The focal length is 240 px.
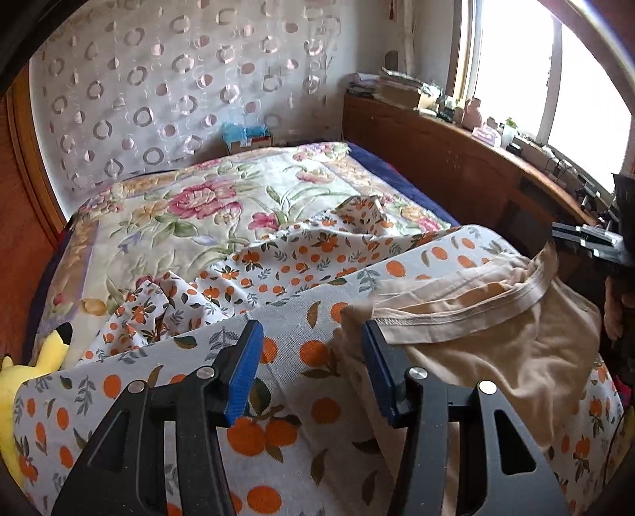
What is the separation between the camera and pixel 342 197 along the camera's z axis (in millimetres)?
803

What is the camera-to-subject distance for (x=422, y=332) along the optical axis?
0.12 metres

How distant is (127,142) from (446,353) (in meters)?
1.86

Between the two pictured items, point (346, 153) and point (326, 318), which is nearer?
point (326, 318)

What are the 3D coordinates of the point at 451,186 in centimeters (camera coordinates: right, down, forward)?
(79.2, -46.4, 117.0)

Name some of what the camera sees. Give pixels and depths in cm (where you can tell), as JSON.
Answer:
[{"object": "cluttered wooden cabinet", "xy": [457, 159], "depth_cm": 107.3}, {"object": "orange-print cloth", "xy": [310, 397], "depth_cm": 14.0}, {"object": "floral quilt", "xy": [199, 199], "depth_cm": 77.9}, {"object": "beige garment", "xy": [496, 337], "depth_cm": 12.5}, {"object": "yellow plush toy", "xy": [24, 369]}]

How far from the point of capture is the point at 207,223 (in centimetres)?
68.0

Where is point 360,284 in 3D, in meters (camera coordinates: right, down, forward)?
(0.042, 0.014, 0.205)

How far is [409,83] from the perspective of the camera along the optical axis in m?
1.11

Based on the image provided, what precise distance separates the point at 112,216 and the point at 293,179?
72.1cm

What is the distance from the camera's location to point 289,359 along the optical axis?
0.16m

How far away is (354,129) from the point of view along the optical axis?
1702 mm

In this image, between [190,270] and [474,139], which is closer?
[190,270]

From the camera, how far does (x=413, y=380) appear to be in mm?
71

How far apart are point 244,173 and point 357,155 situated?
55.8 cm

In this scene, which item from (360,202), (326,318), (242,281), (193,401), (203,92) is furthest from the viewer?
(203,92)

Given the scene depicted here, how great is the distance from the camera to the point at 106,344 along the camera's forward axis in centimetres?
36.8

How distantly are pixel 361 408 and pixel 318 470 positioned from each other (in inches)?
1.91
